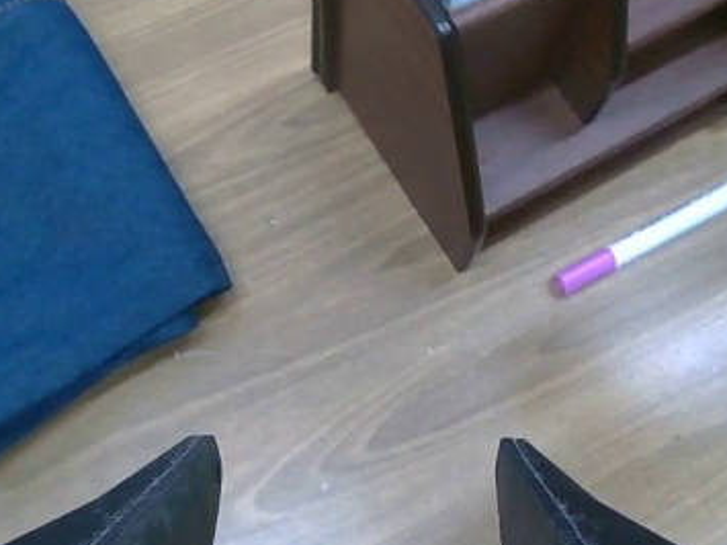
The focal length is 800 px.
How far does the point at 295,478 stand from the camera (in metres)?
0.362

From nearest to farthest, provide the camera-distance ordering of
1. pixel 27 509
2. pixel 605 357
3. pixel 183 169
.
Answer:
1. pixel 27 509
2. pixel 605 357
3. pixel 183 169

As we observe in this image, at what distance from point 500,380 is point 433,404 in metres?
0.035

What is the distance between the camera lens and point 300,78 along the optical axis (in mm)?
442

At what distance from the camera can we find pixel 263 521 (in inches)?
13.97

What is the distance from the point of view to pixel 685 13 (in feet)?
1.165

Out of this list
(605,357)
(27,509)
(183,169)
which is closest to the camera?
(27,509)

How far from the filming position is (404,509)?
357 mm

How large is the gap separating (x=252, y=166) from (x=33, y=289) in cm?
12.5

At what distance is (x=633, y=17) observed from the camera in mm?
352

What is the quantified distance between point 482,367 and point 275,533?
0.407 ft

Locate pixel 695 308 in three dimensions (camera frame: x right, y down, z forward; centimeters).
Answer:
(16.6, 1.8, 39.5)

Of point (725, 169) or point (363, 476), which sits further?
point (725, 169)

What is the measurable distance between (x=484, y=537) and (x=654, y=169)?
212 mm

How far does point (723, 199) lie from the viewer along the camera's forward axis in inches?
16.04

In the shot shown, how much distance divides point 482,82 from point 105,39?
0.718 feet

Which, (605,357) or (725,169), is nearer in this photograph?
(605,357)

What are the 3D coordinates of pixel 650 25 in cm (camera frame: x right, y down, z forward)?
(12.3, -10.5, 35.1)

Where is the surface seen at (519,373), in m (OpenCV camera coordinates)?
(0.075, 0.049, 0.381)

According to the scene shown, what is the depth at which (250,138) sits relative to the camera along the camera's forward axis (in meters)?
0.428

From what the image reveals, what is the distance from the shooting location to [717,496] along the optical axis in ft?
1.179

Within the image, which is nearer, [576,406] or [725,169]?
[576,406]

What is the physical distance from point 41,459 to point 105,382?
0.148ft
